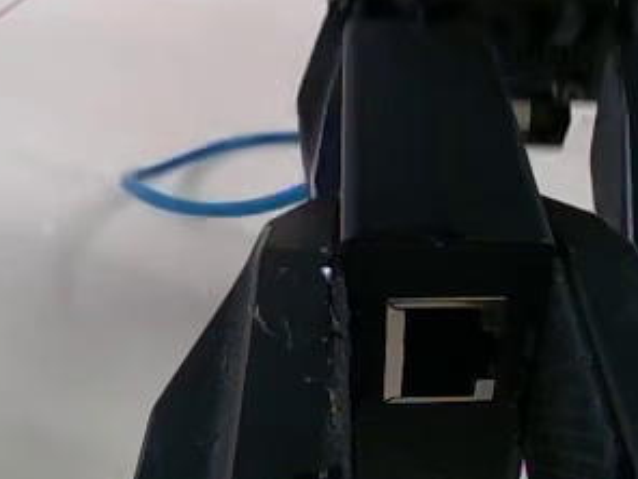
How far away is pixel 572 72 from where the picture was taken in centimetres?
16.3

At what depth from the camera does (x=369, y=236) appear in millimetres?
75

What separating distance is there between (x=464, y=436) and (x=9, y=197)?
0.282m

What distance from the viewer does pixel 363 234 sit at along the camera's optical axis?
0.248 feet

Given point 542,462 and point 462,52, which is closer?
point 542,462

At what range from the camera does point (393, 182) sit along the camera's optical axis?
83 millimetres

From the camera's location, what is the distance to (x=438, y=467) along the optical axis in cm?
8.7

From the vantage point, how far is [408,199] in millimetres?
80

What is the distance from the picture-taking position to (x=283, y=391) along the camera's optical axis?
6.4 cm

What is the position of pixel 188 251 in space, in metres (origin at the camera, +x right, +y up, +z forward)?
(-0.051, -0.004, 0.335)

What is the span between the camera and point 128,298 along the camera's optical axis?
309 millimetres

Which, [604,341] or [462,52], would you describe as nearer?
[604,341]

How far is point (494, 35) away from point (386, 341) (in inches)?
3.94

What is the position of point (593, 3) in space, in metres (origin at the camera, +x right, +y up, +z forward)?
(0.052, 0.044, 0.154)

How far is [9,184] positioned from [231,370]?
0.963 ft

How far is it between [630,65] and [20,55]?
1.100 feet

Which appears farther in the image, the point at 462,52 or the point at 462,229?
the point at 462,52

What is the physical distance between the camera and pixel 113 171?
14.13 inches

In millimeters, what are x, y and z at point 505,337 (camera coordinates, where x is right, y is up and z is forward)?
(17, -9, 79)

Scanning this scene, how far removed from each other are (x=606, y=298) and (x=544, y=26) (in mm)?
100

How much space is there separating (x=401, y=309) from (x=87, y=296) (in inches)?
9.61
